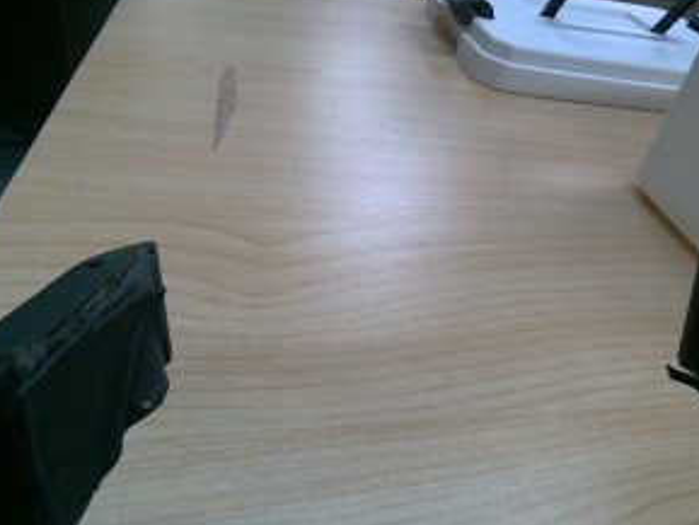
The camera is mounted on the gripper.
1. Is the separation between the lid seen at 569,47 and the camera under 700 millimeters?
Yes
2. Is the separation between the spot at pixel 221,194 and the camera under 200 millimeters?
No
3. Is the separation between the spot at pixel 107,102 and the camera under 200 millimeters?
No
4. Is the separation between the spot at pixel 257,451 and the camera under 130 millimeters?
No
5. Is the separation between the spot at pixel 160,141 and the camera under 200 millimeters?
No
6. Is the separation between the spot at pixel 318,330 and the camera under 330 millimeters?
Yes
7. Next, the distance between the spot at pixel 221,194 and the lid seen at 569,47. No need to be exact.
Approx. 308 millimeters
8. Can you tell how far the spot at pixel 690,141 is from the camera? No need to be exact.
Approx. 284 millimeters
